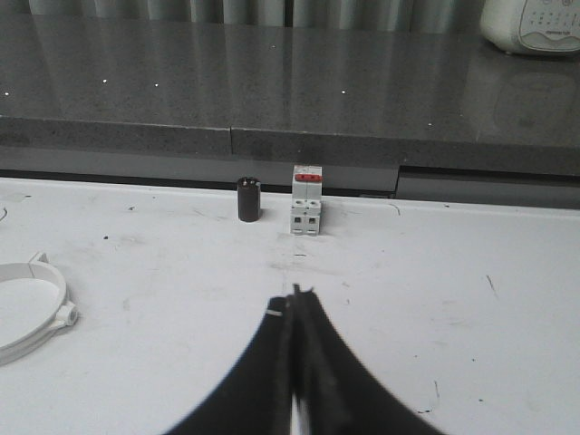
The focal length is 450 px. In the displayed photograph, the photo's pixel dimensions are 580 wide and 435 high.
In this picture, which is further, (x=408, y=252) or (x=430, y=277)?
(x=408, y=252)

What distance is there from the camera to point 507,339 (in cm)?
42.3

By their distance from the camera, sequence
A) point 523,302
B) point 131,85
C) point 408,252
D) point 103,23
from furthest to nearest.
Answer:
point 103,23
point 131,85
point 408,252
point 523,302

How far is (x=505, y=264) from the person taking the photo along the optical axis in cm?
51.4

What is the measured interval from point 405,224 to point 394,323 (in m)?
0.173

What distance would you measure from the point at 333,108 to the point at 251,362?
59.7 cm

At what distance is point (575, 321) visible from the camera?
444mm

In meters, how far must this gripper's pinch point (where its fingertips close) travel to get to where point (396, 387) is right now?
0.300

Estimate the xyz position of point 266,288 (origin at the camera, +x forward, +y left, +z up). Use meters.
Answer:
(0.472, 0.021, -0.086)

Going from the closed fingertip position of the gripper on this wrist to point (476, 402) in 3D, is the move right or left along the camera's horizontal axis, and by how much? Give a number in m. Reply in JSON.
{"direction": "right", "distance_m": 0.151}

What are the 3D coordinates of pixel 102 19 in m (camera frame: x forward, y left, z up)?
(1.088, 0.445, 0.453)

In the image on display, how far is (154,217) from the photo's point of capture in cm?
57.5

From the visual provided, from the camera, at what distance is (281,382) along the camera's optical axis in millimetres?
75

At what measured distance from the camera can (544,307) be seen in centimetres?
45.8

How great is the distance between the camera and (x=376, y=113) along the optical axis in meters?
0.635

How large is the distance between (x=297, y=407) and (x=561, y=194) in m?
0.625

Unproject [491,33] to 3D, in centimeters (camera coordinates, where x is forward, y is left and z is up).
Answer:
(91.2, -41.4, 35.2)

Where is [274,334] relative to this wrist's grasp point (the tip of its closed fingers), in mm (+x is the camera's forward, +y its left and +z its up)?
(-26, 6, 6)

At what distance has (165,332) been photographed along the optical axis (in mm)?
420

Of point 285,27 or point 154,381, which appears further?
point 285,27

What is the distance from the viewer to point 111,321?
0.430 metres

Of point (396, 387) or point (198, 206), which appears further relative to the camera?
point (198, 206)

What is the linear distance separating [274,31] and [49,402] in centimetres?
90.4

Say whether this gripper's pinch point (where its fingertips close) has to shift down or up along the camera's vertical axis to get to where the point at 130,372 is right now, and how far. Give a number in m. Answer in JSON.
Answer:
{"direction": "down", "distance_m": 0.109}

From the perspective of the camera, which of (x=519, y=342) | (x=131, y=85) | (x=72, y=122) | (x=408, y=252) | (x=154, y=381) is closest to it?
(x=154, y=381)

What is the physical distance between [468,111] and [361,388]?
646 millimetres

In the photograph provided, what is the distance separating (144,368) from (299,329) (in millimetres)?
339
